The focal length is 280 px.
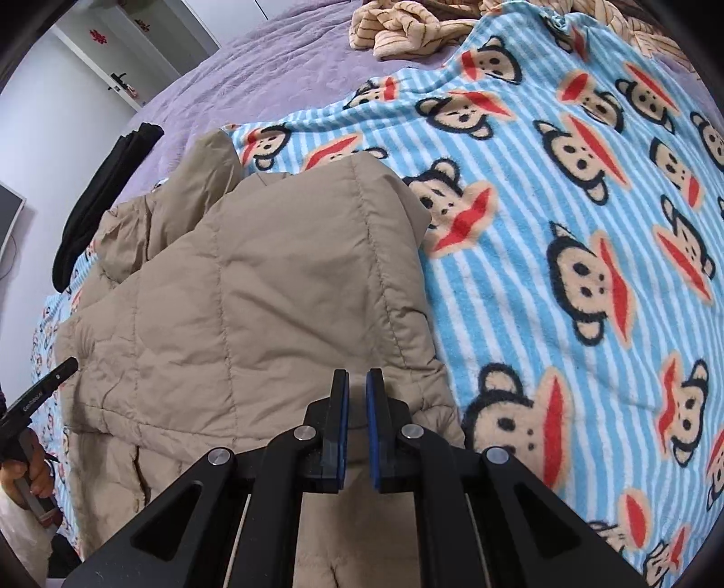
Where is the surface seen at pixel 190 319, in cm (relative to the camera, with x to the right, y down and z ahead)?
(-10.5, 0.6, 15.6)

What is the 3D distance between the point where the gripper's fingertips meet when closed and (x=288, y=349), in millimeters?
40

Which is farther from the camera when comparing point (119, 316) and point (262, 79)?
point (262, 79)

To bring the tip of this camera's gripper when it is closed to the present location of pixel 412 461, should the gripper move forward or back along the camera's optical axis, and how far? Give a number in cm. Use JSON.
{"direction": "back", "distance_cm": 6.1}

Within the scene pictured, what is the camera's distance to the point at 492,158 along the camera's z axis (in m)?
0.17

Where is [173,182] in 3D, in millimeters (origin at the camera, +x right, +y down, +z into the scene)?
(-175, -121, 206)

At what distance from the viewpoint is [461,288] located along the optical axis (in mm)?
158

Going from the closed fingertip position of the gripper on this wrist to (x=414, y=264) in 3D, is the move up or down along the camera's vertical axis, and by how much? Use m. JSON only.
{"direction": "up", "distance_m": 0.059}

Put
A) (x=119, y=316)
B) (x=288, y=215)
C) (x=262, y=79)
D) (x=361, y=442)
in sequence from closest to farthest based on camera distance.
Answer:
(x=361, y=442) → (x=288, y=215) → (x=119, y=316) → (x=262, y=79)

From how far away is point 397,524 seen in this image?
0.331 feet

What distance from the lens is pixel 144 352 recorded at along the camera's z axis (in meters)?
0.16

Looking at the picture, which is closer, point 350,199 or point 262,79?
point 350,199

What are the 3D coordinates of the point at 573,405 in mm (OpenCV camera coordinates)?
(125, 55, 116)

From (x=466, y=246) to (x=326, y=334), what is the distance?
4.07 inches

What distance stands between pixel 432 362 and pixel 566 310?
92 millimetres

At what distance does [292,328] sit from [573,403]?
0.17m

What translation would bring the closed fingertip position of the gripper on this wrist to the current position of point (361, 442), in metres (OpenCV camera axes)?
(0.002, 0.023, -0.014)

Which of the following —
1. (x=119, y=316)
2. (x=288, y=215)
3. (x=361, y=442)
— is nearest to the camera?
(x=361, y=442)

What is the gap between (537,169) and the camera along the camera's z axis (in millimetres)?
152

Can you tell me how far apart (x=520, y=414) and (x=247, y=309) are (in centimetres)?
16.3

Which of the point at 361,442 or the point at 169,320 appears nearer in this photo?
the point at 361,442

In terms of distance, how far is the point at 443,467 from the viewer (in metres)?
0.06

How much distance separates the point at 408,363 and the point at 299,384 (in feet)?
0.18

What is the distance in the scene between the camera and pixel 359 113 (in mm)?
236

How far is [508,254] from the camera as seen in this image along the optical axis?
0.15 metres

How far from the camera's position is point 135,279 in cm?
19.7

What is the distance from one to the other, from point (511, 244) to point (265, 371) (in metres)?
0.16
